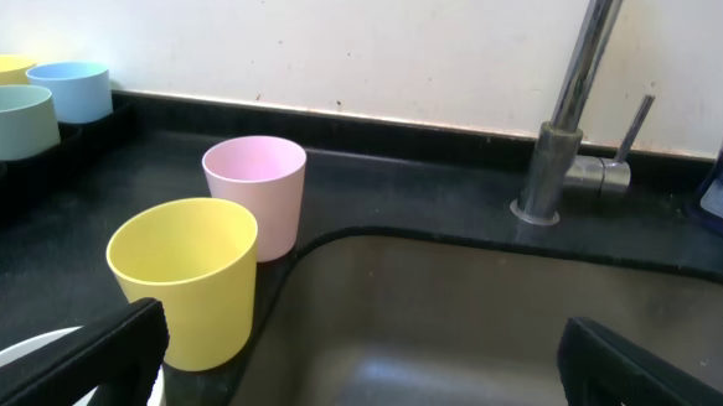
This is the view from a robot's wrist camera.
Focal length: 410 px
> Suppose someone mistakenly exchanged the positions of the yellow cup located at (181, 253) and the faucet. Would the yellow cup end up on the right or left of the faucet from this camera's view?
right
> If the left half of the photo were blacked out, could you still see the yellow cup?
no
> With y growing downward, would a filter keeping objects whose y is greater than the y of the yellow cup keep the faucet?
no
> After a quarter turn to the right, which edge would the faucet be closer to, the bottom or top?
bottom
